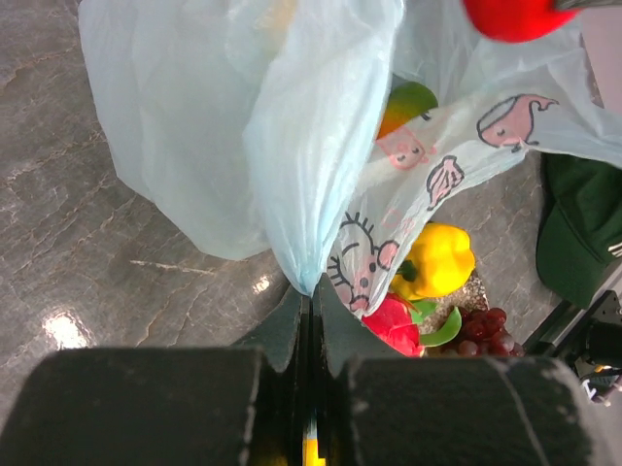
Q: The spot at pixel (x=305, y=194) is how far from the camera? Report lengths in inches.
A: I'd say 5.3 in.
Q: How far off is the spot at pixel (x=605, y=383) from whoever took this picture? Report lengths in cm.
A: Around 59.1 cm.
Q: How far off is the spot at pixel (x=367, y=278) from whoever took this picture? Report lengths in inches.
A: Roughly 10.2 in.
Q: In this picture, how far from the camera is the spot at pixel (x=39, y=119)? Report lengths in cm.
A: I'd estimate 27.0 cm.
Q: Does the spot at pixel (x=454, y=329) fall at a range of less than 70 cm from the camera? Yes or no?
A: Yes
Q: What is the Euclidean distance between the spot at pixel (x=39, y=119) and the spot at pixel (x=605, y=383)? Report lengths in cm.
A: Best guess: 79.4 cm.
